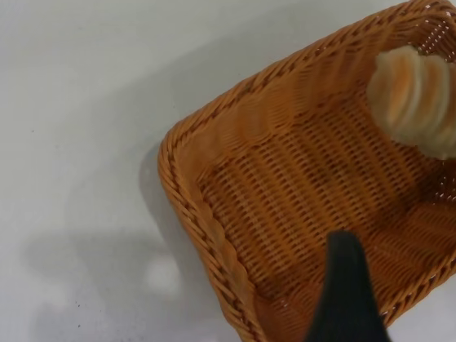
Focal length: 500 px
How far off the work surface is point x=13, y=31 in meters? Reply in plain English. It's 0.000m up.
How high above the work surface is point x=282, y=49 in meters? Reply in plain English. It's 0.000m up.
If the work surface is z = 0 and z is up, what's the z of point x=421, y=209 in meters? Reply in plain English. It's 0.017m up.
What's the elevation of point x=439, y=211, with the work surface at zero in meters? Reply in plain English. It's 0.033m up.
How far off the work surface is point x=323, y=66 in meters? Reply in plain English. Its height is 0.069m.
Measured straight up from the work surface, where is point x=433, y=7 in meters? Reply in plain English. It's 0.089m up.
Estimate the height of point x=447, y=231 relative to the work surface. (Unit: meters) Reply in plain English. It's 0.059m up.
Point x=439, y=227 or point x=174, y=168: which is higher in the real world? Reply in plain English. It's point x=174, y=168.
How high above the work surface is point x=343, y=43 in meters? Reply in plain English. Its height is 0.086m.
